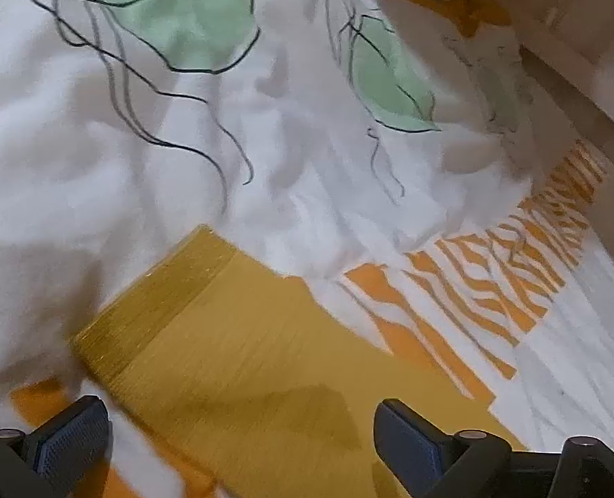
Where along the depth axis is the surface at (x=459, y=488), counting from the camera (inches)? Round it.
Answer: I'd estimate 3 inches.
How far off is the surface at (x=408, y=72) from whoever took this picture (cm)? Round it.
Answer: Maybe 45 centimetres.
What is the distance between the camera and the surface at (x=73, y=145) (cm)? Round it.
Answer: Depth: 15 centimetres.
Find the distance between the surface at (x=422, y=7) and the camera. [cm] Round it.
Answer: Around 59 centimetres.
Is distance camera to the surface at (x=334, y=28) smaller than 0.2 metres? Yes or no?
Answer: no
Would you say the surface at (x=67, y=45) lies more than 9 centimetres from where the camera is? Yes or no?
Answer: yes
